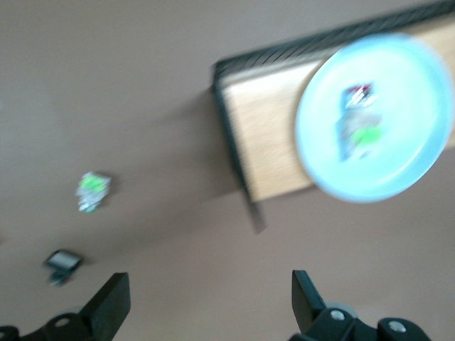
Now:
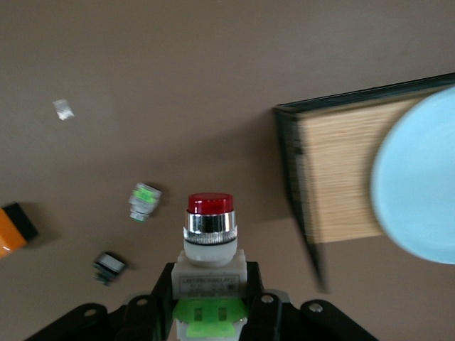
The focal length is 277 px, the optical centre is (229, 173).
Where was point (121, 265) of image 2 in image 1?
[76, 260]
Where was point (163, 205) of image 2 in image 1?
[114, 193]
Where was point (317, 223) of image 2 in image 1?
[254, 181]
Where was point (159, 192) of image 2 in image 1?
[108, 179]
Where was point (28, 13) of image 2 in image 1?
out of view
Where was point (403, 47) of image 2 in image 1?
[319, 25]
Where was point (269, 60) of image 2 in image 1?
[202, 41]
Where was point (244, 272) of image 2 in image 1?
on the gripper
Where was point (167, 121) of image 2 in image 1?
[108, 107]
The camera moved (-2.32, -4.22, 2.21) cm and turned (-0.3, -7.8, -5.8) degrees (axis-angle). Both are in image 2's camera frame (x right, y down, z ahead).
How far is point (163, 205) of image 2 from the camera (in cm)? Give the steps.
Match in image 1: (114, 193)
Lens distortion: small
With the camera's turn undone = (114, 193) rotated by (0.3, 7.8, 5.8) degrees = (155, 181)
Shift in y = 181 - 205 = -24 px
Pixels from centre = 181 - 173 = 8 px
Depth = (focal length × move down - pixels from centre × move ahead) / shift = (277 × (-4.22) - 8 × 2.21) / (-24) = (-1168.94 - 17.68) / (-24) = -1186.62 / (-24) = 49.4 cm
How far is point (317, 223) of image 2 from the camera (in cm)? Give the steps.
Match in image 1: (254, 181)
Lens distortion: small
With the camera's turn undone = (254, 181) rotated by (0.3, 7.8, 5.8) degrees = (292, 184)
Shift in y = 184 - 223 = -39 px
Pixels from centre = 184 - 173 = 11 px
Depth = (focal length × move down - pixels from centre × move ahead) / shift = (277 × (-4.22) - 11 × 2.21) / (-39) = (-1168.94 - 24.31) / (-39) = -1193.25 / (-39) = 30.6 cm
